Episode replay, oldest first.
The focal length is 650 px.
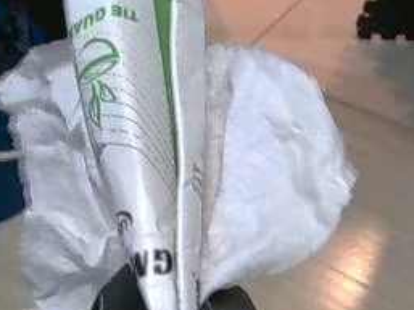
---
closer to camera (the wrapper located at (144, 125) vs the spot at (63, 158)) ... the wrapper located at (144, 125)
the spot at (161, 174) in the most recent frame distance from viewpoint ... 94 millimeters
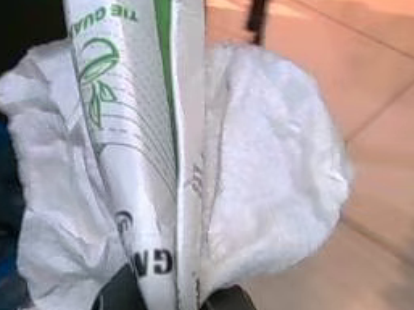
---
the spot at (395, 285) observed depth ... 1054 millimeters
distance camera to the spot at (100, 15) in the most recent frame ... 104 millimeters
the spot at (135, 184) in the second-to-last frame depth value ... 92 millimeters
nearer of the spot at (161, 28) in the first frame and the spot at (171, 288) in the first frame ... the spot at (171, 288) in the first frame
